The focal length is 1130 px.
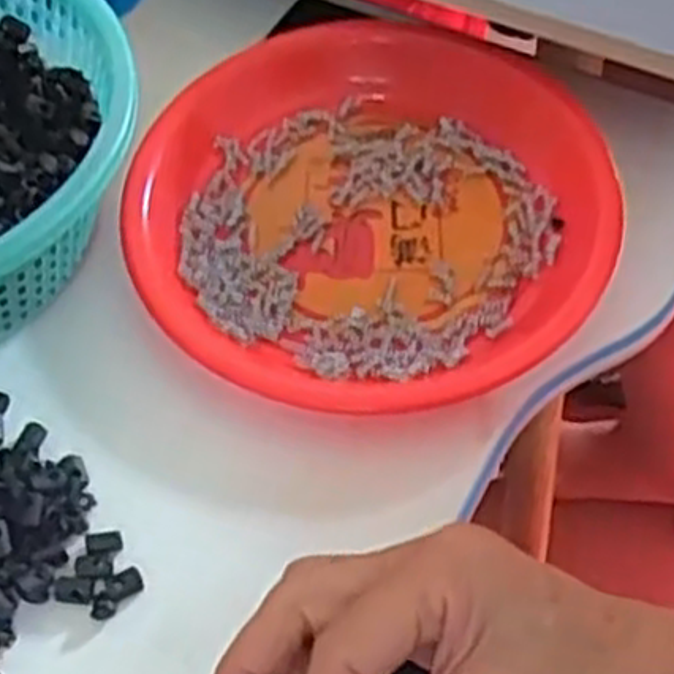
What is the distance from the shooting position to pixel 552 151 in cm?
56.5

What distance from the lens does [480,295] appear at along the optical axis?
530 mm

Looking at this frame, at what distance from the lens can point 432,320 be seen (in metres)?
0.525

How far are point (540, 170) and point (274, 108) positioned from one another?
0.142 meters

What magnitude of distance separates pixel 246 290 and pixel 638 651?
0.922ft

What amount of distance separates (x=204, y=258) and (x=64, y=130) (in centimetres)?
8.9

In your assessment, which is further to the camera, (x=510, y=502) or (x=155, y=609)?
(x=510, y=502)

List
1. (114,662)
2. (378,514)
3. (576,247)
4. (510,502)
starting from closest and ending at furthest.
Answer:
(114,662) → (378,514) → (576,247) → (510,502)

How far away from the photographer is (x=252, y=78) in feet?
1.937

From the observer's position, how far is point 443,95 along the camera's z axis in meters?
0.596

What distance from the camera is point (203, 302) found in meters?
0.523

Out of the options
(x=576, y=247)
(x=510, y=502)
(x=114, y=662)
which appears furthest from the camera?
(x=510, y=502)

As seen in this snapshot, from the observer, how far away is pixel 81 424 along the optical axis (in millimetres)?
502

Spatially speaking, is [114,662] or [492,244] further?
[492,244]

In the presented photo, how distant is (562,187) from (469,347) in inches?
3.96

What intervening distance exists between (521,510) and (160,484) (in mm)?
464

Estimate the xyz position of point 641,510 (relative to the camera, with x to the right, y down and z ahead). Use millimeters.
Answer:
(314, 179, 1179)

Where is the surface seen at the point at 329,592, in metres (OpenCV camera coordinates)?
(-0.002, 0.073, 0.320)

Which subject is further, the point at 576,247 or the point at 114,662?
the point at 576,247

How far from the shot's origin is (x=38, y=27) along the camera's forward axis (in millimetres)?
575

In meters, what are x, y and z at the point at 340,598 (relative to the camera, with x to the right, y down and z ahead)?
(0.001, 0.074, 0.320)

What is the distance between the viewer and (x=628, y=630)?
307 millimetres

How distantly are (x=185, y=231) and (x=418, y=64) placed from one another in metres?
0.154
